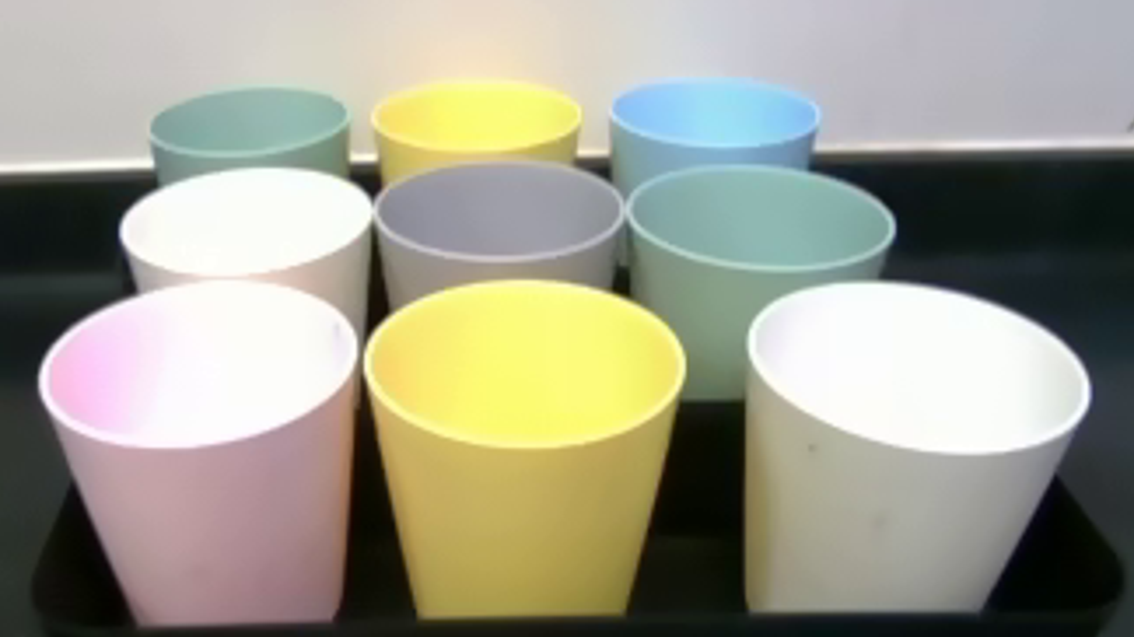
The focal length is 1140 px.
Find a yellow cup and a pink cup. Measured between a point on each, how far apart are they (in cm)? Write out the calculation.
Yellow cup: pixel (526, 372), depth: about 33.8 cm
Pink cup: pixel (201, 379), depth: about 33.3 cm
Gap in the image plane: about 9.6 cm
Depth gap = 33.8 - 33.3 = 0.5 cm
Total distance = sqrt(gap in the image plane^2 + depth gap^2) = sqrt(9.6^2 + 0.5^2) = 9.6 cm
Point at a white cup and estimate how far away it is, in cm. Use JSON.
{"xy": [915, 390], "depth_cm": 33.1}
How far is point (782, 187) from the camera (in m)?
0.395
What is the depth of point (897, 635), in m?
0.280
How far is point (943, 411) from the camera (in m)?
0.326
